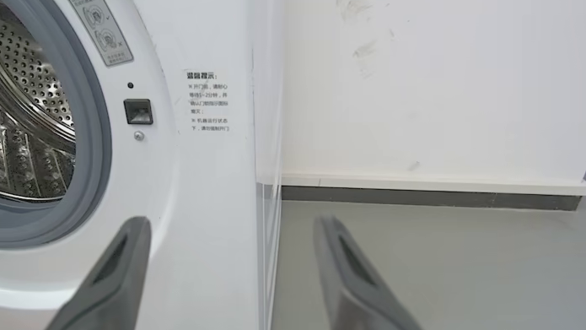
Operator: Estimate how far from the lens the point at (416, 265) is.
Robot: 88.4 centimeters
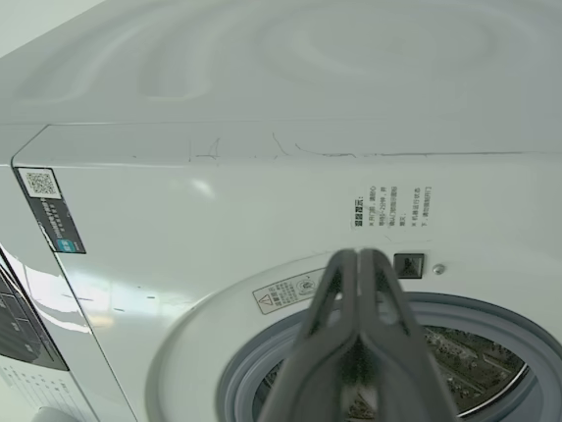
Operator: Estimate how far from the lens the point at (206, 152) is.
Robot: 29.9 centimeters
